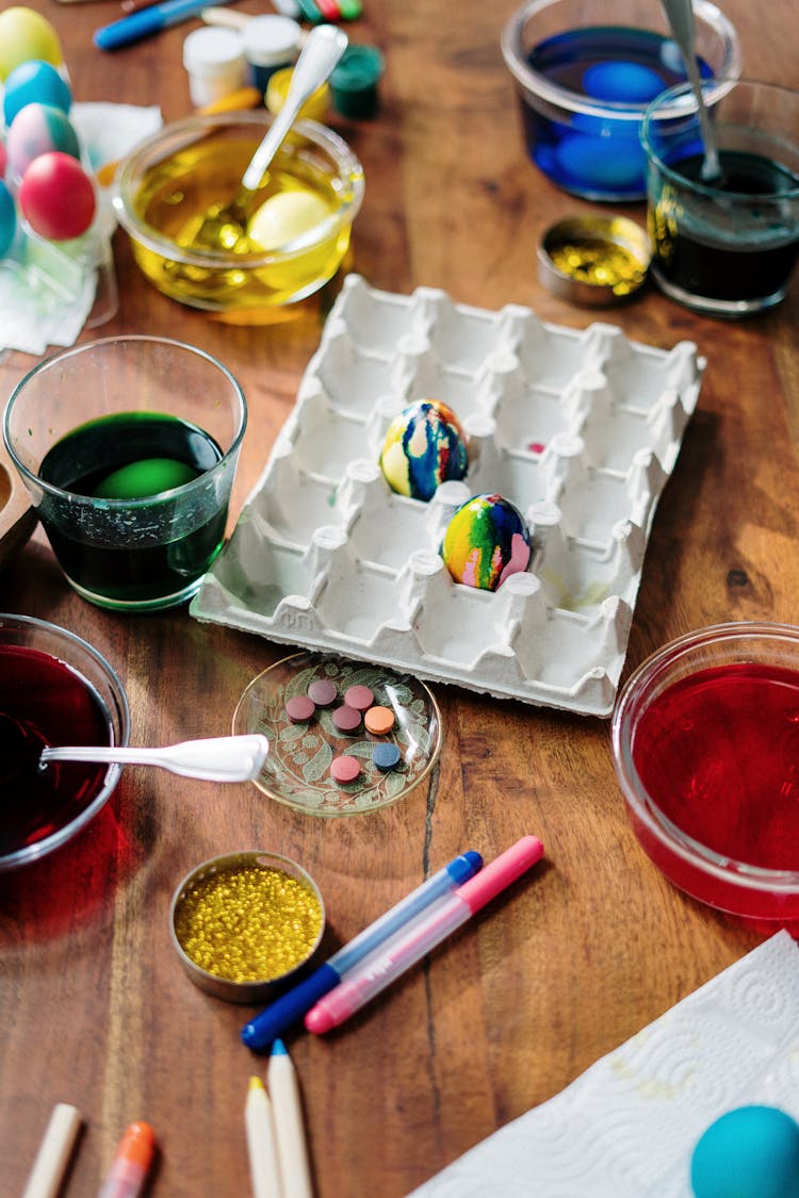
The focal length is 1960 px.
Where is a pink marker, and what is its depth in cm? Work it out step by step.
Position in the image: (421, 937)
Endpoints: (308, 1028), (538, 841)
Size in the image = sqrt((538 - 308)^2 + (1028 - 841)^2) = 296 px
True size: about 13.1 cm
Distance from the camera = focal length * true size / size in the image = 1960 * 13.1 / 296 = 86.7 cm
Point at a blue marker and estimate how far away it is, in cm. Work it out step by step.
Position in the image: (356, 952)
Endpoints: (246, 1044), (478, 854)
Size in the image = sqrt((478 - 246)^2 + (1044 - 854)^2) = 300 px
True size: about 13.1 cm
Distance from the camera = focal length * true size / size in the image = 1960 * 13.1 / 300 = 85.6 cm
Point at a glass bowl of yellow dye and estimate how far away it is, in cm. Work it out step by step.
Position in the image: (276, 220)
Endpoints: (115, 209), (355, 216)
Size in the image = sqrt((355 - 115)^2 + (216 - 209)^2) = 240 px
True size: about 14.2 cm
Distance from the camera = focal length * true size / size in the image = 1960 * 14.2 / 240 = 116.0 cm
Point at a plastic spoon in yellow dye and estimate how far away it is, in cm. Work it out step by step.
Position in the image: (300, 87)
Endpoints: (212, 248), (337, 28)
Size in the image = sqrt((337 - 212)^2 + (248 - 28)^2) = 253 px
True size: about 15.1 cm
Distance from the camera = focal length * true size / size in the image = 1960 * 15.1 / 253 = 117.0 cm
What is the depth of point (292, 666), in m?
0.962
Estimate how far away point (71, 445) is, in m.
0.974
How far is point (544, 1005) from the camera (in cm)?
85.5
